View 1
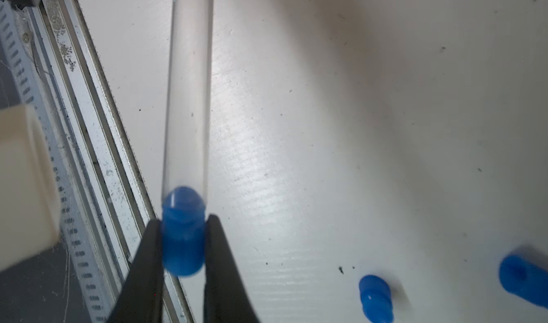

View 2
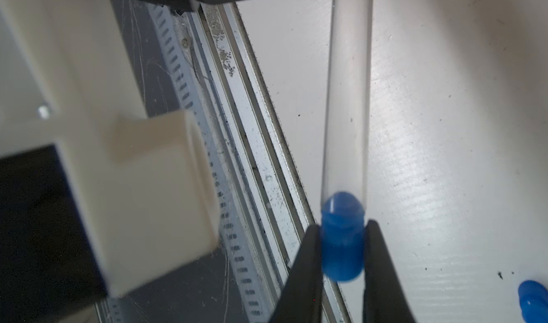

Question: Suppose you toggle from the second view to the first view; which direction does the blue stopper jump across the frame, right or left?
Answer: left

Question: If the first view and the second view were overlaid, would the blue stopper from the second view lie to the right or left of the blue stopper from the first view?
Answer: right

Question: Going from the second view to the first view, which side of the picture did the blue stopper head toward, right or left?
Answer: left

